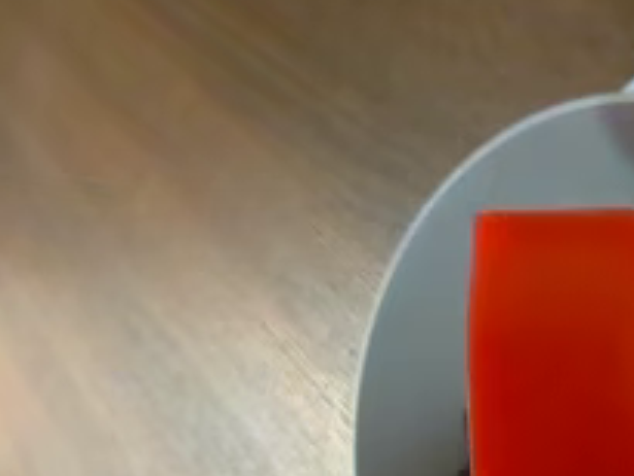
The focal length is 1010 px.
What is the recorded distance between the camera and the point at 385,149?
0.339 m

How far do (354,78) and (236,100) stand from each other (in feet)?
0.244

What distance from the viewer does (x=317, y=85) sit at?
37.3 cm

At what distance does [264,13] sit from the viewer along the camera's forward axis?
1.331 feet

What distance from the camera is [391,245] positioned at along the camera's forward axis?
332mm

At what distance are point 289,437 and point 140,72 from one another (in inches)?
7.80

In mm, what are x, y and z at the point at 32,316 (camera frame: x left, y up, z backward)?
(149, -44, -573)

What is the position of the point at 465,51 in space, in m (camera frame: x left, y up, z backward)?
(-0.047, 0.057, -0.311)

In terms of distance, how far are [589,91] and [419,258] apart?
10.2cm

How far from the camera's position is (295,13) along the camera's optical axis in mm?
388

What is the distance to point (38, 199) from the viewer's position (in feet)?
1.884

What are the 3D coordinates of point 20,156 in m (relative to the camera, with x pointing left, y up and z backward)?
(0.159, 0.043, -0.598)

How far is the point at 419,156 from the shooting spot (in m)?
0.325

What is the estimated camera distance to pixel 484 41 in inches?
12.02

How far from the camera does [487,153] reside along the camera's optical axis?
0.186 meters
